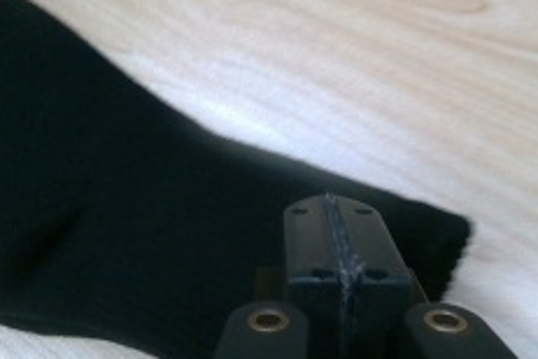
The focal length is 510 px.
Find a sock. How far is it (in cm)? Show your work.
Pixel: (108, 210)
Edges: (31, 329), (147, 95)
Size in pixels = sqrt((147 - 31)^2 + (329 - 95)^2) = 261 px
True size ≈ 9.3 cm
Depth = focal length * true size / size in pixels = 510 * 9.3 / 261 = 18.2 cm
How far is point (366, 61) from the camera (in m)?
0.194
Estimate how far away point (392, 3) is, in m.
0.204
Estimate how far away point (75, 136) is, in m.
0.187
